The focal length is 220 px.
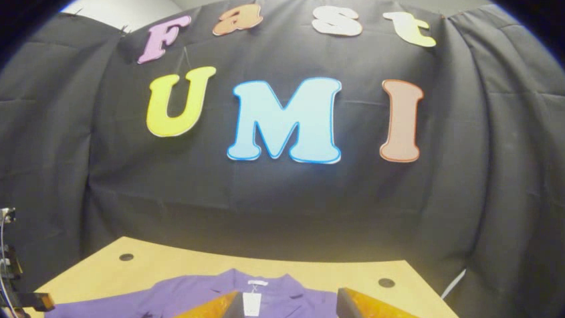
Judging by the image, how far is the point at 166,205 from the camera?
0.712 metres

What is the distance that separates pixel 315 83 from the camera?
26.54 inches

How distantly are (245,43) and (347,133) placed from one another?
543 mm

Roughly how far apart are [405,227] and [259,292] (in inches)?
21.41

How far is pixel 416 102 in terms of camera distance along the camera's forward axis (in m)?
0.639

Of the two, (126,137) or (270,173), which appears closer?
(270,173)

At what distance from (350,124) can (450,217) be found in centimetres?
52.7

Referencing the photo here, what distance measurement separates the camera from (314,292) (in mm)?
436

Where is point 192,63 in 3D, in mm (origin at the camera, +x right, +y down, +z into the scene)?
(-353, -451, 740)

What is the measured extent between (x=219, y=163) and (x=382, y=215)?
0.581 metres

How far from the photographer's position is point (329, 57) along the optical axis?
2.250 ft

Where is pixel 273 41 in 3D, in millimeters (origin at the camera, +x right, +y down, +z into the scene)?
(-33, -510, 707)

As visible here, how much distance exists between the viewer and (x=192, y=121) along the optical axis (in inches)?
27.94

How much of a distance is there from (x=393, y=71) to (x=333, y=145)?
15.91 inches

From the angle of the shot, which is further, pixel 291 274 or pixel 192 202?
pixel 192 202

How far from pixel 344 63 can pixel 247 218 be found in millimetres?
694

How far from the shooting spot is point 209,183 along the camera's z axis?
2.284 feet

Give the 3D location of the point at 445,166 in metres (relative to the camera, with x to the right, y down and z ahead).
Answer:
(0.568, -0.002, 0.600)

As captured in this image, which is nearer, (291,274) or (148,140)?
(291,274)

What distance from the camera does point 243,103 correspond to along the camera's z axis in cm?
69.0

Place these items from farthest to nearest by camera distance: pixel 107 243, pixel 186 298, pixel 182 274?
1. pixel 107 243
2. pixel 182 274
3. pixel 186 298

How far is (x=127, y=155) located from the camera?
0.748 metres

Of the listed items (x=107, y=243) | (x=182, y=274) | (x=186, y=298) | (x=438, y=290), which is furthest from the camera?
(x=107, y=243)
